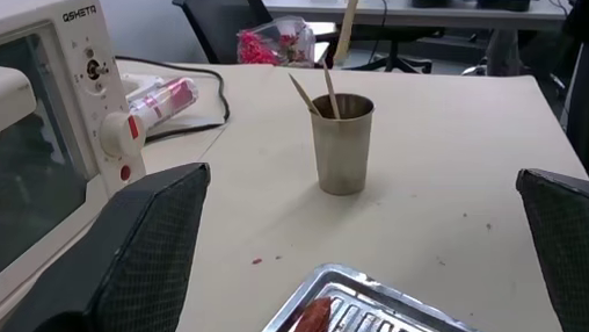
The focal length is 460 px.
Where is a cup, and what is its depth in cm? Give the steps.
Location: (341, 139)
Edges: (333, 194), (344, 94)
Size in pixels = √((344 − 333)² + (194 − 94)²) = 101 px
Actual size ≈ 9.8 cm
Depth = focal length × actual size / size in pixels = 460 × 9.8 / 101 = 44.6 cm
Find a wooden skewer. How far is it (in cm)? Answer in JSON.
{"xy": [336, 112], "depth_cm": 43.9}
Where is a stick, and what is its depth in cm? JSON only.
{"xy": [313, 108], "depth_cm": 42.2}
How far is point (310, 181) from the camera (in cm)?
46.2
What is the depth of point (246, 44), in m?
1.060
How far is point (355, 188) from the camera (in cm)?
44.3
